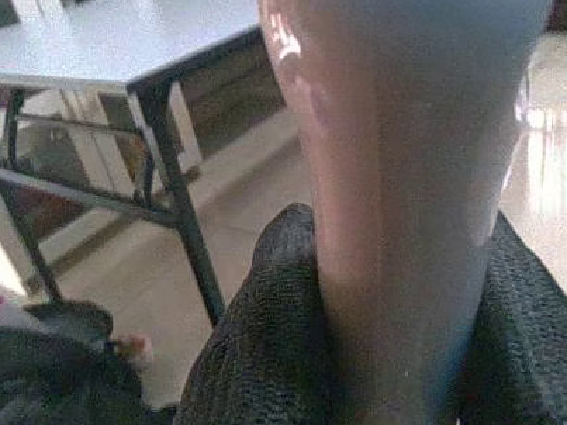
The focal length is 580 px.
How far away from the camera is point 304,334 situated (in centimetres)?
6.5

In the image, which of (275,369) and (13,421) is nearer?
(275,369)

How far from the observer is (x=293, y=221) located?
85mm

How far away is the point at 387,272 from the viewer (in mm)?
60

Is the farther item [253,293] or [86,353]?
[86,353]

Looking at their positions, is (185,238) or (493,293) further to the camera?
(185,238)

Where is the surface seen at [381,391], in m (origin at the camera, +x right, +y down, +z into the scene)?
(0.012, 0.022, 0.070)

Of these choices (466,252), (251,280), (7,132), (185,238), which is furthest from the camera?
(7,132)

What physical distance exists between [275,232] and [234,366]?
0.03 metres

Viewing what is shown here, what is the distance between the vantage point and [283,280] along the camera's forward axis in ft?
0.23

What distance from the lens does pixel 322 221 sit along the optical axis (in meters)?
0.06

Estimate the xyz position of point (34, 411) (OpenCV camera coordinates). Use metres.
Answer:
(-0.346, 0.278, 0.846)

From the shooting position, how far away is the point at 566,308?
7.0cm

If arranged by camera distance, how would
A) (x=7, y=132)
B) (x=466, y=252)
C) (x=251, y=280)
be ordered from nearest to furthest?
(x=466, y=252), (x=251, y=280), (x=7, y=132)

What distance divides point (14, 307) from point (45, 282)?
1.056 feet

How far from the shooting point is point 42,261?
1268mm

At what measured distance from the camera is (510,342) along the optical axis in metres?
0.06

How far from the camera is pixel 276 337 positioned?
0.207 ft

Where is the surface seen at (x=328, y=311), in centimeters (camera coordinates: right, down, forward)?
(0.5, 1.2, 6.8)

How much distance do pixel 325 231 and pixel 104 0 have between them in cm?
132.4

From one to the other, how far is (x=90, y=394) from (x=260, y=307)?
88.9cm

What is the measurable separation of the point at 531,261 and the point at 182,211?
72.9 centimetres
